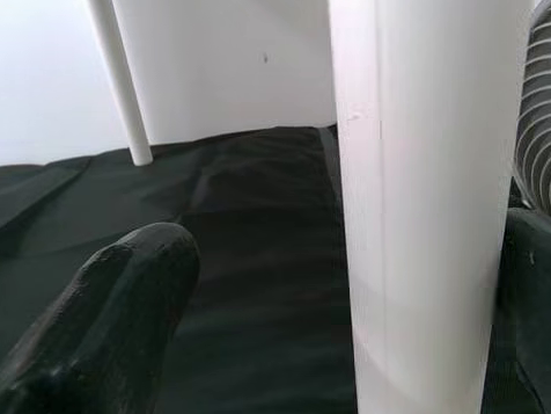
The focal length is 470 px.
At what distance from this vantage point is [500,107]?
0.07 m

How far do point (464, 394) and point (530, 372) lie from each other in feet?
0.06

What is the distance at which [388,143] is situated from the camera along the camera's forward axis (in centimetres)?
7.2

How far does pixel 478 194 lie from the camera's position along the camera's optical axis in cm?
7.3

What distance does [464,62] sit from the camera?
64mm

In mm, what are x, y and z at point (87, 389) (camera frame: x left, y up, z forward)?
(24, -23, 61)

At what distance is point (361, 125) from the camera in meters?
0.07

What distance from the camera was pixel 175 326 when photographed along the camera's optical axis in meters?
0.09

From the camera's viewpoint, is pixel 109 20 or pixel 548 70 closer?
pixel 548 70

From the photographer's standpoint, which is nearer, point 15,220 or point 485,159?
point 485,159

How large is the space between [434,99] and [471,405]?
0.219 ft

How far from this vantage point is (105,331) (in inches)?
2.56

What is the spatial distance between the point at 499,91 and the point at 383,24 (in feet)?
0.07

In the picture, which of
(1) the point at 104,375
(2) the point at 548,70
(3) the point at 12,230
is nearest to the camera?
(1) the point at 104,375

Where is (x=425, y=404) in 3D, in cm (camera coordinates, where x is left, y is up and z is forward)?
(-3.0, -3.9, 9.3)

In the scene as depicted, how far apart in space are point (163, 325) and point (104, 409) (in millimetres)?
20

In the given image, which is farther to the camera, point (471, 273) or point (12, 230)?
point (12, 230)

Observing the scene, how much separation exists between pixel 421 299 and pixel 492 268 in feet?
0.05

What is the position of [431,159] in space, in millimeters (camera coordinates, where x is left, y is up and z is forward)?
(-24, 7, 70)

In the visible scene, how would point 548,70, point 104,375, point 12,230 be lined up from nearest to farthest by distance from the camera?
point 104,375 → point 548,70 → point 12,230

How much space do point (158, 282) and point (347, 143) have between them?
1.54 inches

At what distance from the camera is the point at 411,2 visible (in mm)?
62

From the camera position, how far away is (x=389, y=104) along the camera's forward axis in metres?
0.07
